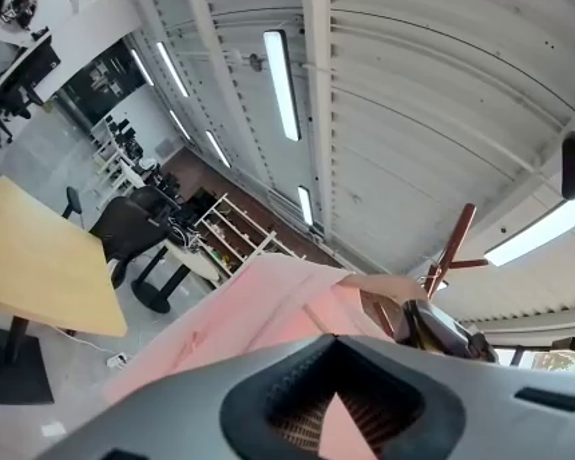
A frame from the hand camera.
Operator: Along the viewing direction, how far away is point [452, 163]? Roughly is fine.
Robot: 1.3 meters
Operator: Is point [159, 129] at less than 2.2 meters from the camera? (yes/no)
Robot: no
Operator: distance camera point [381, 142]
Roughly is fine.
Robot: 1.8 meters
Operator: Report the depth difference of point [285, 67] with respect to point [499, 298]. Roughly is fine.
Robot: -0.3 meters
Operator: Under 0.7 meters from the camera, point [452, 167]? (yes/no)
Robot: no
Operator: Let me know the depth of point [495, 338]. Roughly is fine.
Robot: 2.0 meters
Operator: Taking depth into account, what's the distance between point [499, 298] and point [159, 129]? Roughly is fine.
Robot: 8.5 meters
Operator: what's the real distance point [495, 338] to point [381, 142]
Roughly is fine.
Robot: 3.9 meters
